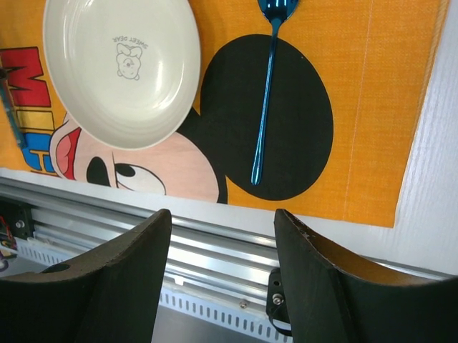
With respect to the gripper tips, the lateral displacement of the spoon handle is 1.3 inches right.
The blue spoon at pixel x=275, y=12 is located 7.6 inches from the end effector's fingertips.
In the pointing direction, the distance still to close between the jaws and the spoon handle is 4.5 inches.
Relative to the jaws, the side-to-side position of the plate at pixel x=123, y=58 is 4.5 inches left.
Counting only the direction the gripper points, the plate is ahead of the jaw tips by 8.6 inches.
